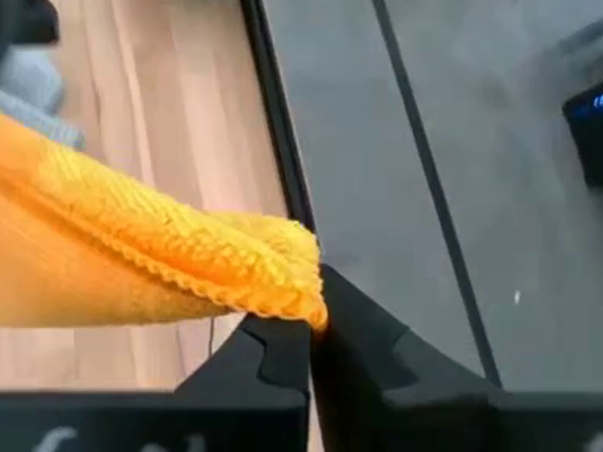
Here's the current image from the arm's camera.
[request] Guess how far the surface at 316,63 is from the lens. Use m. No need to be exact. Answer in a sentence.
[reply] The depth of the surface at 316,63 is 1.85m.
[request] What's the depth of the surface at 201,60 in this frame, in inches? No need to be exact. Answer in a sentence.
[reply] Along the camera's viewing axis, the surface at 201,60 is 22in out.
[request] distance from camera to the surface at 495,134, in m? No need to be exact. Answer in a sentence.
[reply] Measured from the camera, the surface at 495,134 is 2.31m away.
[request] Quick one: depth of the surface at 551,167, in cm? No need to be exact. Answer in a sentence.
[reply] In this image, the depth of the surface at 551,167 is roughly 247cm.
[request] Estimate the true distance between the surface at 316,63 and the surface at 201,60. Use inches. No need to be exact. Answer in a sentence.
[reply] Going straight from the surface at 316,63 to the surface at 201,60 covers 54in.
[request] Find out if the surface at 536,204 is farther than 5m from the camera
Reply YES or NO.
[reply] NO
